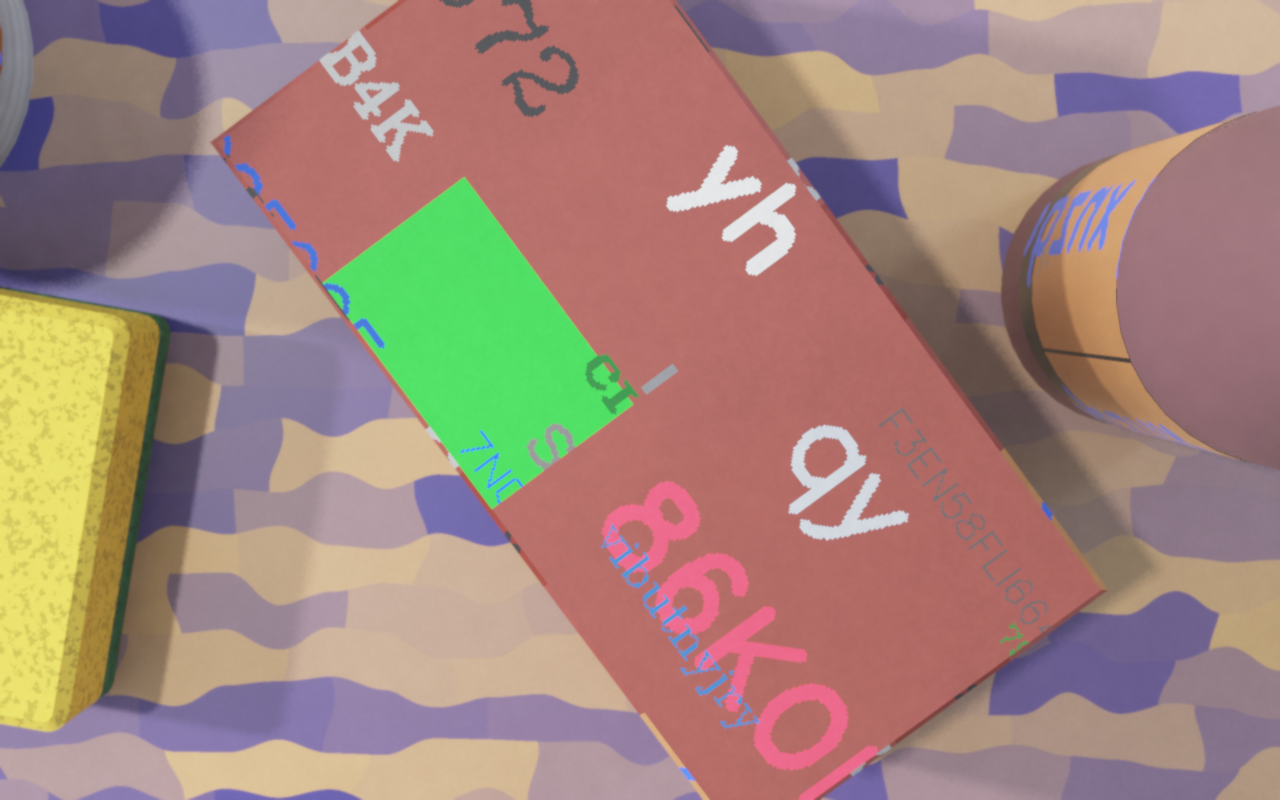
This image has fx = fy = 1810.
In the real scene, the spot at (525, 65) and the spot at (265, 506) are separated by 4.4 in, point to point.
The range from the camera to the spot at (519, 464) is 9.2 in.
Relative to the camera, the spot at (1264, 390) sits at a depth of 8.2 in.
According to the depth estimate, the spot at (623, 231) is 9.2 in from the camera.
